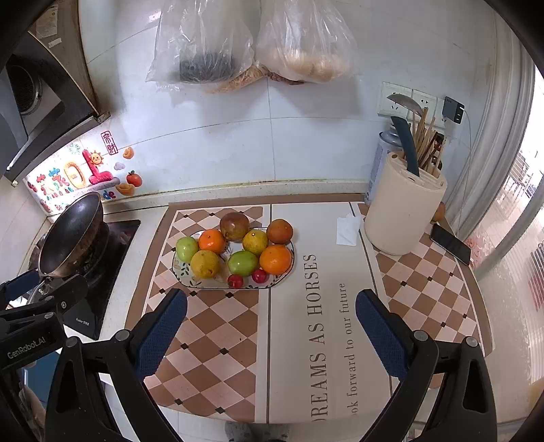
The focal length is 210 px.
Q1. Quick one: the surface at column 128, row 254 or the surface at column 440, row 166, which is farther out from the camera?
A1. the surface at column 128, row 254

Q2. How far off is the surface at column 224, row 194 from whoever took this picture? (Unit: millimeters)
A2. 616 mm

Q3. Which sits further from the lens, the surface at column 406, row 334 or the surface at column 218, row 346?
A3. the surface at column 218, row 346

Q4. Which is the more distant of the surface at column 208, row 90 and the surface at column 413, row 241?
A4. the surface at column 413, row 241

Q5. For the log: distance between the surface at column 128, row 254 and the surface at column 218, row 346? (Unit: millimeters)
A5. 390 mm

